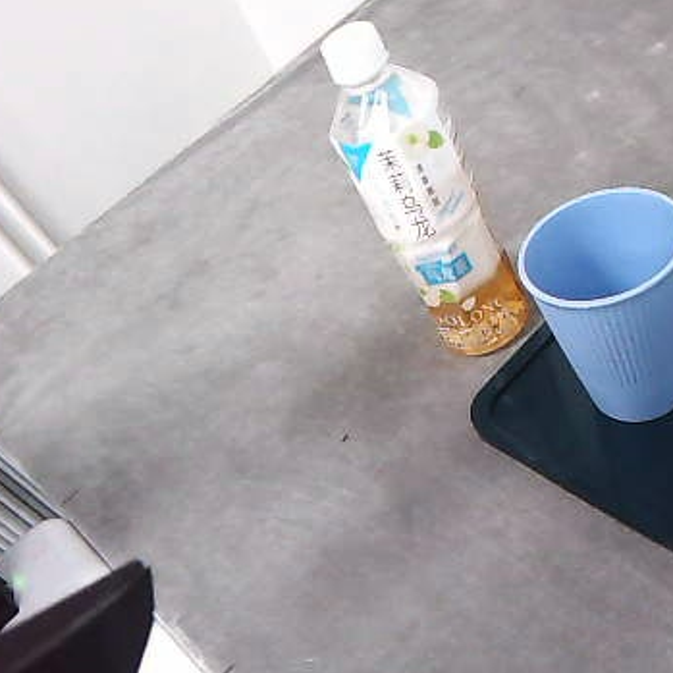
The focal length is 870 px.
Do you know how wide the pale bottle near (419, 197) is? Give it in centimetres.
about 5.8 cm
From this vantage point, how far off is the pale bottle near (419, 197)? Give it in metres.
about 0.456 m
